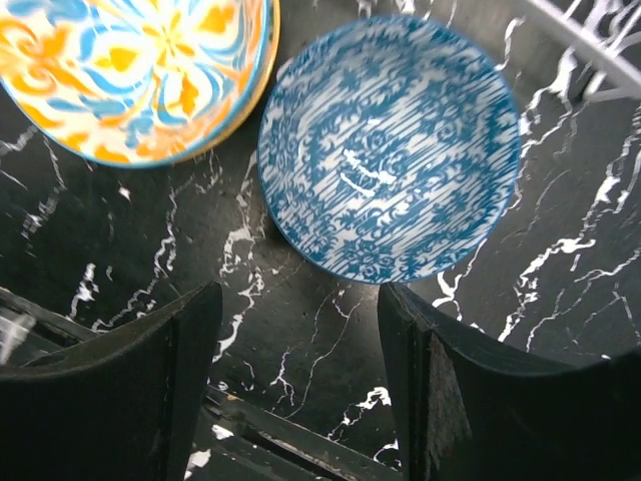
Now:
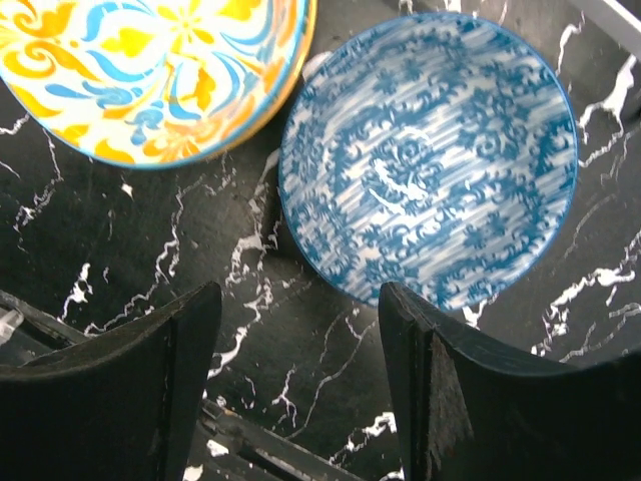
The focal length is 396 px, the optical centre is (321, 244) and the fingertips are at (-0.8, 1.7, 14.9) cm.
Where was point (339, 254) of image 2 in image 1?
[318, 235]
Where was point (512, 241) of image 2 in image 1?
[472, 213]
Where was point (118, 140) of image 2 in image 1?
[114, 144]
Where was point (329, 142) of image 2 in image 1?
[303, 137]
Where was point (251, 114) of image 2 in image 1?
[229, 114]
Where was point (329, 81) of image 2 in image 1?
[296, 81]
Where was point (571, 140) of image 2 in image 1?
[512, 120]
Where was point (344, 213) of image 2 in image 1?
[322, 201]
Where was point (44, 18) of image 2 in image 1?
[44, 43]
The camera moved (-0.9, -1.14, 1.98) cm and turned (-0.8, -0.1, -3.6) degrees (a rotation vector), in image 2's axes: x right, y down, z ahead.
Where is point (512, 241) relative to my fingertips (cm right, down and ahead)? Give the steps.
Same point in image 1: (472, 213)
Lens distortion: small
Without the rotation = (472, 213) rotated by (0.8, 0.1, 3.6) degrees = (475, 217)
Shift in x = 475 - 512 = -37 px
Pixels from centre = 475 - 321 = 154 px
Depth = (focal length · move right - pixels from centre · move ahead) / shift = (396 · (-0.9) - 154 · 1.98) / (-37) = (-356.4 - 304.92) / (-37) = -661.32 / (-37) = 17.9 cm
Right of the camera = (x - centre x) · depth / focal length = (512 - 321) · 17.9 / 396 = 8.6 cm
Down from the camera = (y - centre y) · depth / focal length = (241 - 244) · 17.9 / 396 = -0.1 cm
Offset = (right, down, depth) - fingertips = (8.6, -0.1, 17.9) - (-0.8, 1.7, 14.9) = (9.4, -1.8, 3.0) cm
If I closed now, would that point be between the fingertips? no
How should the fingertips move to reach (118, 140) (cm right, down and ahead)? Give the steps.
Same point in image 1: (114, 144)
Lens distortion: small
Without the rotation = (114, 144) rotated by (0.8, 0.1, 3.6) degrees = (121, 125)
Shift in y = 125 - 140 = -15 px
Pixels from centre = 125 - 244 = -119 px
Depth = (focal length · move down - pixels from centre · move ahead) / shift = (396 · (-1.14) - (-119) · 1.98) / (-15) = (-451.44 - (-235.62)) / (-15) = -215.82 / (-15) = 14.4 cm
Right of the camera = (x - centre x) · depth / focal length = (118 - 321) · 14.4 / 396 = -7.4 cm
Down from the camera = (y - centre y) · depth / focal length = (140 - 244) · 14.4 / 396 = -3.8 cm
Offset = (right, down, depth) - fingertips = (-7.4, -3.8, 14.4) - (-0.8, 1.7, 14.9) = (-6.6, -5.5, -0.5) cm
If I closed now, would that point be between the fingertips? no
